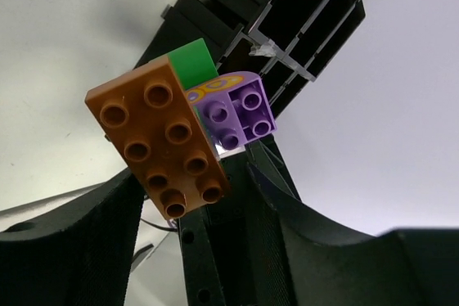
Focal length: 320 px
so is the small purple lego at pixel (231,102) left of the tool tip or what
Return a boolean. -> false
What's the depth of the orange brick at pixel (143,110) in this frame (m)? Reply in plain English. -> 0.108 m from the camera.
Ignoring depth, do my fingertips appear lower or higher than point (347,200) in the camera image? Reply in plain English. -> The fingertips are higher in the camera image.
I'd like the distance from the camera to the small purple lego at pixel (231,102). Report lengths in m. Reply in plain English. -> Roughly 0.143 m.
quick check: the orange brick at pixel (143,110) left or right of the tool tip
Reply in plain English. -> left
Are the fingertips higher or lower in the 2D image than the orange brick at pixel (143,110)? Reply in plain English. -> The fingertips are lower in the 2D image.
